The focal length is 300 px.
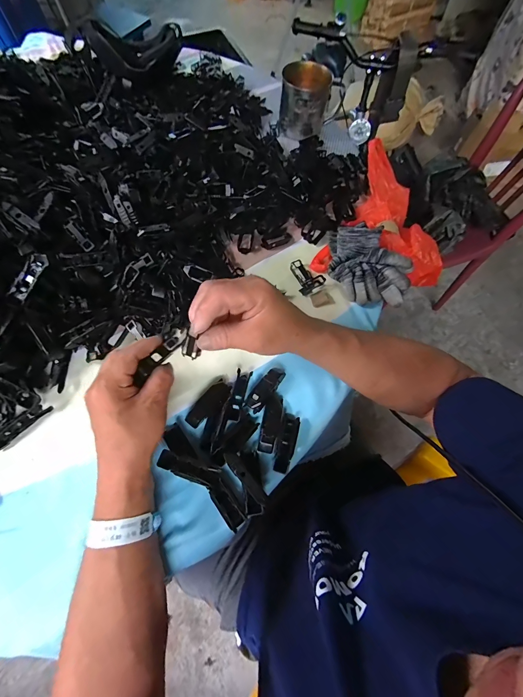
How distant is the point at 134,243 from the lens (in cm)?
41.3

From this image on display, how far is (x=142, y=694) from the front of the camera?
0.238 metres

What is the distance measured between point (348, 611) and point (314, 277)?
39.0 cm

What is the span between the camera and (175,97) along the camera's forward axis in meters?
0.582

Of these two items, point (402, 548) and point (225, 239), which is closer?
point (402, 548)

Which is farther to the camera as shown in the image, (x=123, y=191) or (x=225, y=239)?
(x=225, y=239)

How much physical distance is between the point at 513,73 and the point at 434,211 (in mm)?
1637

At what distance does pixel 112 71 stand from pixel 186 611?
4.723 ft

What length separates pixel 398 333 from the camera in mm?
1339

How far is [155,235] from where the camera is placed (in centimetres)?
42.3

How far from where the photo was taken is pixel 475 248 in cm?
105.1

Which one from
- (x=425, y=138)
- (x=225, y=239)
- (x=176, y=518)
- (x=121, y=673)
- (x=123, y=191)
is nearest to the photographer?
(x=121, y=673)

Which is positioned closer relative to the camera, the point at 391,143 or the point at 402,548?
the point at 402,548

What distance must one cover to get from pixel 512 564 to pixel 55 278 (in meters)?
0.514

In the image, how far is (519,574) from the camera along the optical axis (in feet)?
0.618

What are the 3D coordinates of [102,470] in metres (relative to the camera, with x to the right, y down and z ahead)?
(-0.152, 0.117, 0.282)

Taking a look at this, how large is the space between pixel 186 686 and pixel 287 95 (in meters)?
1.546

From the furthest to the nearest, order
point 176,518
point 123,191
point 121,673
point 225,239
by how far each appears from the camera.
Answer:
point 225,239 > point 123,191 > point 176,518 > point 121,673

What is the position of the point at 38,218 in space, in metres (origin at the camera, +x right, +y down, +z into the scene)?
(-0.285, -0.166, 0.378)

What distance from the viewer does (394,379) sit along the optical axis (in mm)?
346

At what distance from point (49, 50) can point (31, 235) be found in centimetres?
73.3

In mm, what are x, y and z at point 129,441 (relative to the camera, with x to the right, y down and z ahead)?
(-125, 88, 281)

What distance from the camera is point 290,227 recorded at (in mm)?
501
